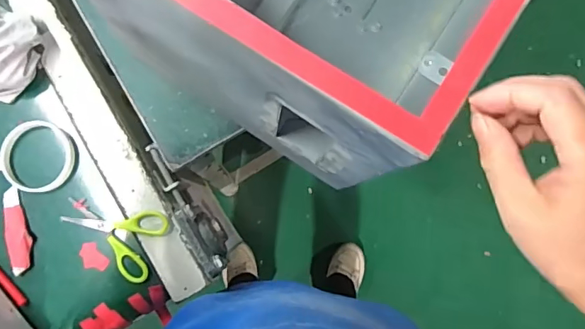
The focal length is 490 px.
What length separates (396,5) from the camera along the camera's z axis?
62.0 centimetres

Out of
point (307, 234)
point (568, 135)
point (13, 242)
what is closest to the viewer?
point (568, 135)

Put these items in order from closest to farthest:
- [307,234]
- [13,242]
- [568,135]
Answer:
1. [568,135]
2. [13,242]
3. [307,234]

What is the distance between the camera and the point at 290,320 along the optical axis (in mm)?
414

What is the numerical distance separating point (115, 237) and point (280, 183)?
31.27 inches

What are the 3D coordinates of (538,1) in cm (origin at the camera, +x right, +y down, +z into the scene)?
(68.6, -45.5, 140.8)

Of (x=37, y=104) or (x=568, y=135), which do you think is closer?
(x=568, y=135)

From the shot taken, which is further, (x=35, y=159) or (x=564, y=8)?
(x=564, y=8)

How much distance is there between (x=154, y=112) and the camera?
1.923ft

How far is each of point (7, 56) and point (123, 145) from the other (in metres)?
0.160

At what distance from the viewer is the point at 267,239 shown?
131.6 centimetres

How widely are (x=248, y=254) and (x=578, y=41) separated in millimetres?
1090

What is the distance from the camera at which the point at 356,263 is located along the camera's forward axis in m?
1.260

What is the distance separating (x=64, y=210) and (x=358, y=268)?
846mm

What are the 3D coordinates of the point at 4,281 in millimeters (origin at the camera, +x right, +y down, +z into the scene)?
(-338, 138, 554)

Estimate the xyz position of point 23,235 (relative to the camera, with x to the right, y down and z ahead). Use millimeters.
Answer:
(-315, 83, 553)

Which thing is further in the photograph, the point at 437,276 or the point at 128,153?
the point at 437,276

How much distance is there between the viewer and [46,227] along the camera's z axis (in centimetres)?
56.2

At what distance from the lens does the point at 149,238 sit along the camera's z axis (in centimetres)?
55.8

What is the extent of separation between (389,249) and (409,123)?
1081 mm

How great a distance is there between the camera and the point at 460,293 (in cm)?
131.0

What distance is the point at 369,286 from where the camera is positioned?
132.9 centimetres

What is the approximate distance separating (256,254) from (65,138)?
2.612 ft
